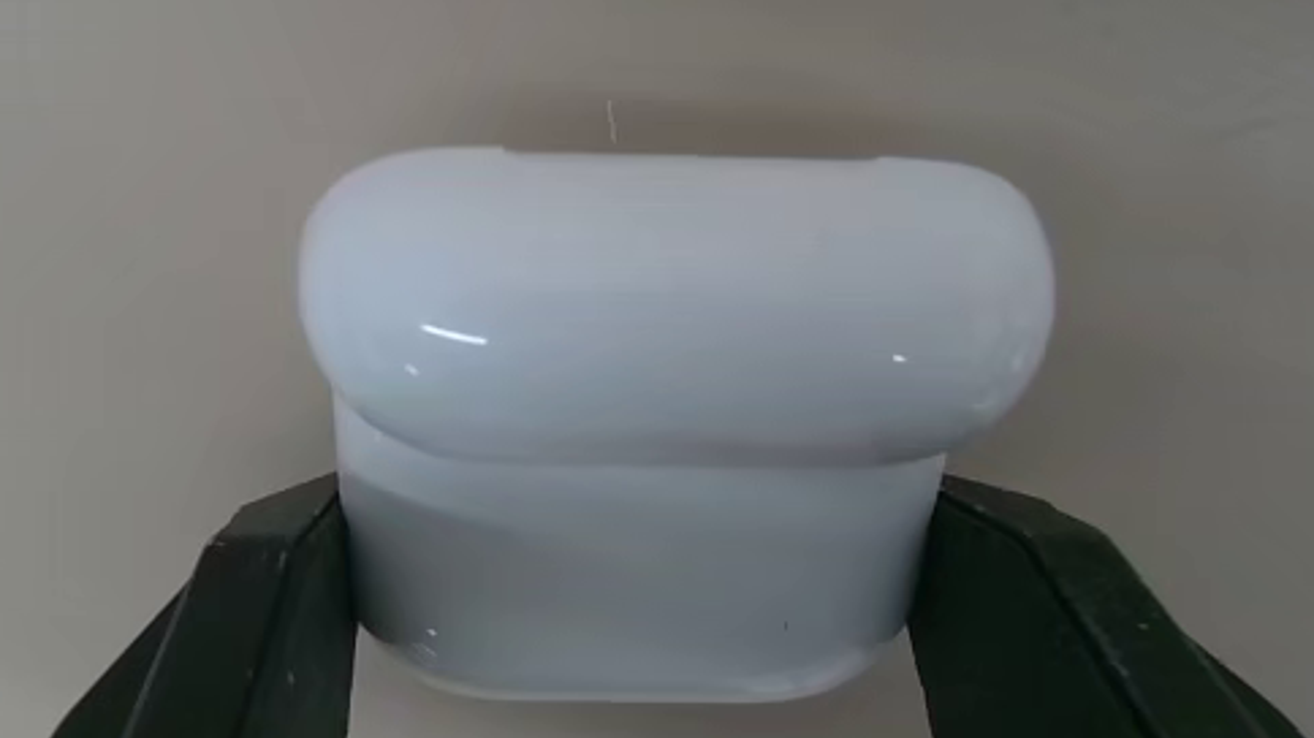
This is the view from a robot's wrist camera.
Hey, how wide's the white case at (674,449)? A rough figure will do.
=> 5 centimeters
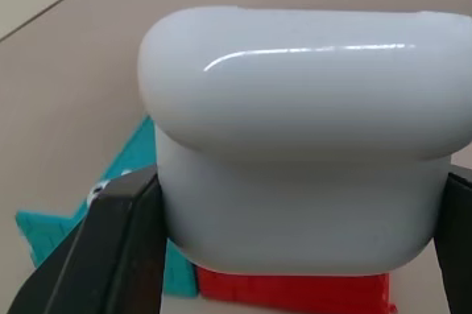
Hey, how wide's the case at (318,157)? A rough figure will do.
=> 5 centimeters
